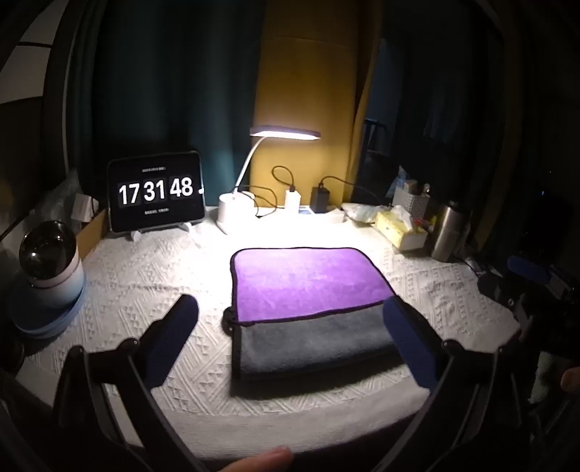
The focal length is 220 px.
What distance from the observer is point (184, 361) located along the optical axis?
0.233 metres

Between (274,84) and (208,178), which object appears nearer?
(274,84)

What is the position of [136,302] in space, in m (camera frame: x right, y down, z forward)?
(-0.252, 0.112, 0.292)

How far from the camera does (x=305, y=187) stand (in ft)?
2.094

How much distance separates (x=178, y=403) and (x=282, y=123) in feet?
1.980

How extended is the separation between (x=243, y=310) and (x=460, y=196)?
4.362 feet

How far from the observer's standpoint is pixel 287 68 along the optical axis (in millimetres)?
437

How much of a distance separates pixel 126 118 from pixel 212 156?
0.280m

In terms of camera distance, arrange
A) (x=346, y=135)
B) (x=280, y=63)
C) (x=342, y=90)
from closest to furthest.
(x=280, y=63), (x=342, y=90), (x=346, y=135)

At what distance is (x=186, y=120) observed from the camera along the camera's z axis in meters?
0.482

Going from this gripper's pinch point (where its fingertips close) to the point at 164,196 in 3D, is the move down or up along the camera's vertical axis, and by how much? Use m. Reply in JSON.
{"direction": "up", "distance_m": 0.129}

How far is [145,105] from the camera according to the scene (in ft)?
1.361

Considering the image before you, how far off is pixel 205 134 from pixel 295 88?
25.7 centimetres

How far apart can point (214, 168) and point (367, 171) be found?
0.489 metres

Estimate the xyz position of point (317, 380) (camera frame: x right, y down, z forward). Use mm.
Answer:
(36, 186, 240)

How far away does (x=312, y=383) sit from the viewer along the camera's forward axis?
9.28 inches

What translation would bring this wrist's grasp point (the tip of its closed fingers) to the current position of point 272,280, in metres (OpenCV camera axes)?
(-0.029, 0.048, 0.266)

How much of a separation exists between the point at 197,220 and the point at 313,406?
1.573ft

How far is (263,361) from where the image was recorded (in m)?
0.237

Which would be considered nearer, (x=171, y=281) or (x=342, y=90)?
(x=171, y=281)

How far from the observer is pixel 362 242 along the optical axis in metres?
0.567

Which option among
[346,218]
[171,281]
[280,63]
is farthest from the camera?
[346,218]

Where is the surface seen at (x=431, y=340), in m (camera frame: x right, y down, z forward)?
(0.058, 0.043, 0.069)

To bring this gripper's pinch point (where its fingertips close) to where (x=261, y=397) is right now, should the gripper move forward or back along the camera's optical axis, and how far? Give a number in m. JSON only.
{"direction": "forward", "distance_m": 0.081}

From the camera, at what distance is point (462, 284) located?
423 mm

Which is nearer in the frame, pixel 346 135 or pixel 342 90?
pixel 342 90

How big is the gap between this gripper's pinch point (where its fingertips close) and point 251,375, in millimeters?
164
